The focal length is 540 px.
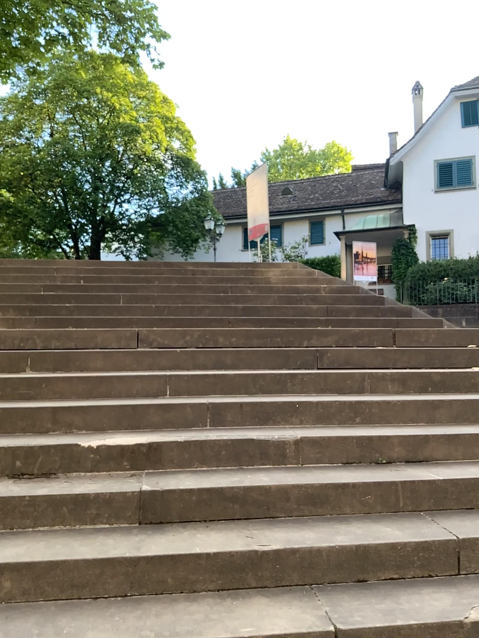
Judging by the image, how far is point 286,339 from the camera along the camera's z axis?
12.9 feet

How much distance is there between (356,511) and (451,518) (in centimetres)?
39

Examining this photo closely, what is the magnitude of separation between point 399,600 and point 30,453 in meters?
1.78

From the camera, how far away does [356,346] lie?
3854 mm

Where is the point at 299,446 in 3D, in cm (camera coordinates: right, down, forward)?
(32, 70, 278)

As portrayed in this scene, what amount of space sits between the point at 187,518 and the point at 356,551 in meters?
0.71

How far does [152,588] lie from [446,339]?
2905 mm

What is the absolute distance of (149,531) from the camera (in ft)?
6.98

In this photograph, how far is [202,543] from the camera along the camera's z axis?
2002mm

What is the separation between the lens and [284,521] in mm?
2268

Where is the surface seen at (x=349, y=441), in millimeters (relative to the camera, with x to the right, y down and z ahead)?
(585, 682, 2826)

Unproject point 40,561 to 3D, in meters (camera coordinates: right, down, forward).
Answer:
(-0.71, 0.89, 1.91)

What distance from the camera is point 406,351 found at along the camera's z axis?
3803 mm

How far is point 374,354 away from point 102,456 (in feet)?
6.59

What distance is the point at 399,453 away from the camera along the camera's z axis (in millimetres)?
2715

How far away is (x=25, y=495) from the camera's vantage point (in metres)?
2.31

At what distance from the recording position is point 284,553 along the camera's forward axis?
2.00 m
